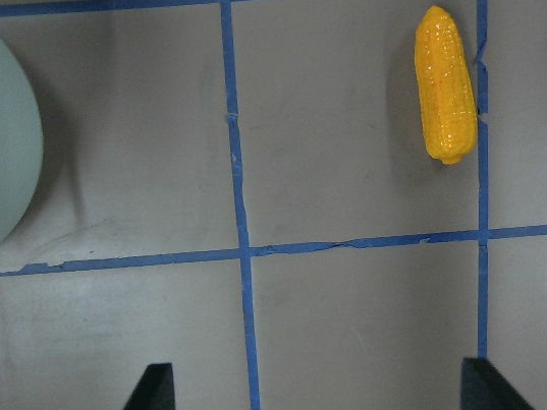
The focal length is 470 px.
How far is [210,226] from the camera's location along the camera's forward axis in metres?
0.451

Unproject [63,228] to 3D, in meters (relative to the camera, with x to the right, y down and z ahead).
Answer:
(-0.198, 0.022, 0.448)

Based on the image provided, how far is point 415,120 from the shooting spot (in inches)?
17.23

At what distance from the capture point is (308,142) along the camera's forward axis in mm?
439

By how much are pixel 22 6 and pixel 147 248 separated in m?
0.241

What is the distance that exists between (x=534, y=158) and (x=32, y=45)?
1.559ft

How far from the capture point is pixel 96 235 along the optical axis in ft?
1.477

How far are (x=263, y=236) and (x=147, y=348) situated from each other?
0.531 feet

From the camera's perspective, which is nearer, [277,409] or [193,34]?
[193,34]

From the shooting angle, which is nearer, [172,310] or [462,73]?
[462,73]

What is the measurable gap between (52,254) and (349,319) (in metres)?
0.295

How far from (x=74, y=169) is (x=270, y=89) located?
0.641 feet

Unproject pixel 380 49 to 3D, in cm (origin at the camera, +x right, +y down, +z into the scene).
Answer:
(9.8, -14.2, 42.6)

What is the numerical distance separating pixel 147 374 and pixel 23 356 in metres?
0.405

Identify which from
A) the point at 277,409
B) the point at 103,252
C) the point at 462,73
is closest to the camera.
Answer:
the point at 462,73

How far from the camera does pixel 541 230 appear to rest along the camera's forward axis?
45.9 centimetres

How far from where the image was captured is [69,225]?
44.8 cm

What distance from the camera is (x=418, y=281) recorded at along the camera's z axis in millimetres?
465

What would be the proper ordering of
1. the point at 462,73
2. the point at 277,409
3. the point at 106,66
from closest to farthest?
the point at 462,73 < the point at 106,66 < the point at 277,409

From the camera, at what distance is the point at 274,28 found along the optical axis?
420 mm

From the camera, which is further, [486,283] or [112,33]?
[486,283]

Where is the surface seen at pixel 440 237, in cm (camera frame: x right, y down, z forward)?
(16.4, 3.2, 45.8)

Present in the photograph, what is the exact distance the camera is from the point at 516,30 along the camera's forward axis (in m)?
0.425
